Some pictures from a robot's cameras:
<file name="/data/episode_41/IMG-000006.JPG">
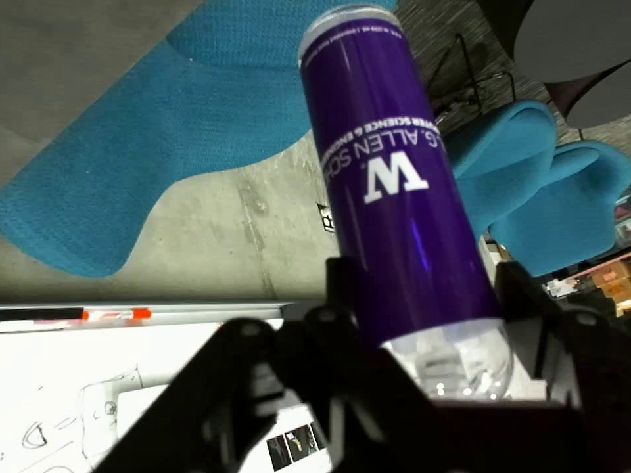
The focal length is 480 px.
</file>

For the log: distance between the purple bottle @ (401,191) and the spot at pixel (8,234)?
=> 62.5 cm
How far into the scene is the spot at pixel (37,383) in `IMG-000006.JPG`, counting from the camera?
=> 81.7 cm
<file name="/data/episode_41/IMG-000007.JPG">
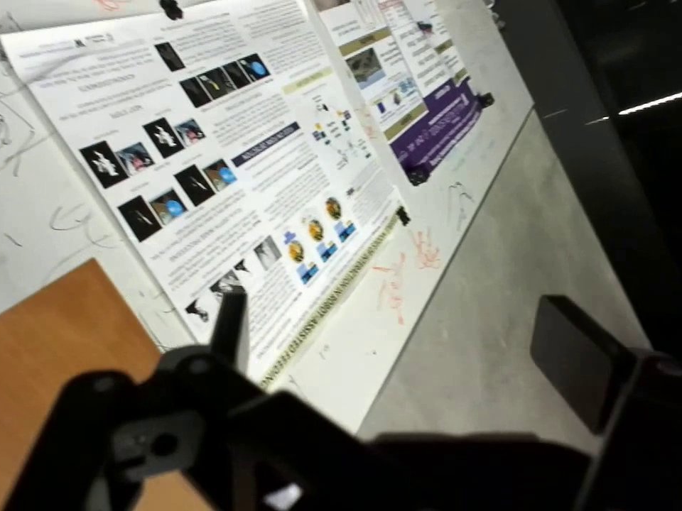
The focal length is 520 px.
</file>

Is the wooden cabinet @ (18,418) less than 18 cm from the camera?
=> No
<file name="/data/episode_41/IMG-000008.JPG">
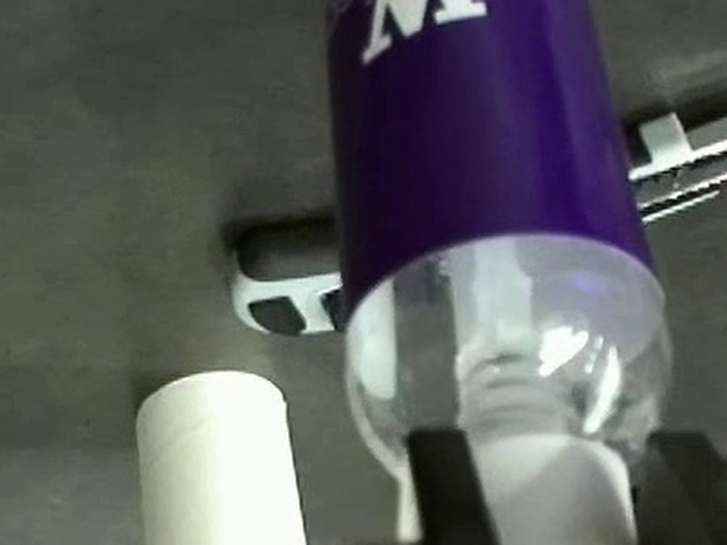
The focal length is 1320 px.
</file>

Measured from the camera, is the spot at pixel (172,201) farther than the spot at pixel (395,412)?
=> Yes
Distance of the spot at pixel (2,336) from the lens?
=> 40.4 cm
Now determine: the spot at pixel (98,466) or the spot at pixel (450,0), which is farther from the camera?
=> The spot at pixel (98,466)
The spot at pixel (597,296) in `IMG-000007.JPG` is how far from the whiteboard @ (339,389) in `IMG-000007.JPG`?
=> 253.8 cm
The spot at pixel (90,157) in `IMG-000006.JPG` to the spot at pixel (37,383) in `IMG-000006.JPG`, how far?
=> 38.6 cm
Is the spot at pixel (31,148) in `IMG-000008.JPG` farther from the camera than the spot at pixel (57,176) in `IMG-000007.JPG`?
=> No
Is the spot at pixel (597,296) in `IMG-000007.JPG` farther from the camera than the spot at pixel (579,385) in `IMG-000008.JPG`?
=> Yes
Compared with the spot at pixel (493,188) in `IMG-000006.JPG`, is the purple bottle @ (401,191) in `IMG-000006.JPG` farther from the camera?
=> No
